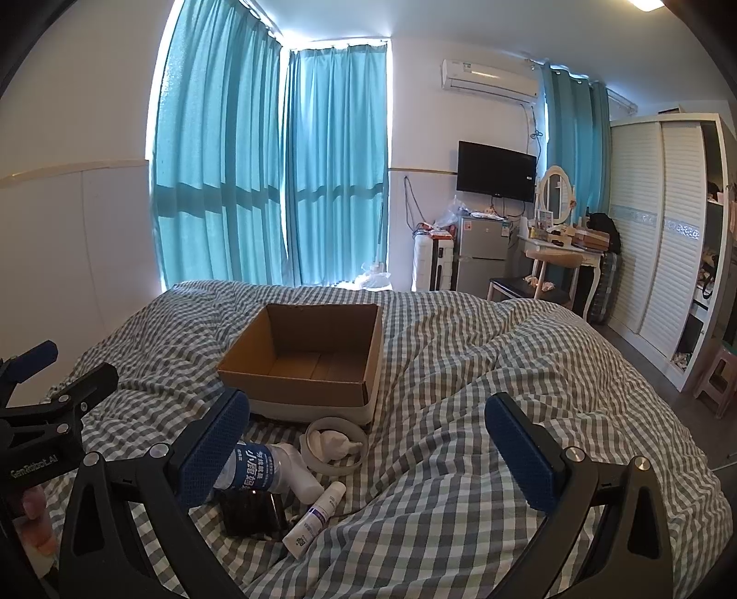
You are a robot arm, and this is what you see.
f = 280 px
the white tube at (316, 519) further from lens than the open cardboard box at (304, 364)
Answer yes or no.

no

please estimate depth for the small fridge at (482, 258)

Measured from the camera, the small fridge at (482, 258) is 199.2 cm away.

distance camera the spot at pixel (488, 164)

Looking through the camera, the spot at pixel (488, 164) is about 198.0 cm away.

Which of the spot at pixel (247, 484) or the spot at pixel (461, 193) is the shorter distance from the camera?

Of the two, the spot at pixel (247, 484) and the spot at pixel (461, 193), the one nearest the camera is the spot at pixel (247, 484).

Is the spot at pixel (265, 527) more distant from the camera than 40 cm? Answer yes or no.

no

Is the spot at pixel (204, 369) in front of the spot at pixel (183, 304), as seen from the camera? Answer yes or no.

yes

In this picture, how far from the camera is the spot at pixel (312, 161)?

The spot at pixel (312, 161) has a depth from the camera of 223.5 cm.

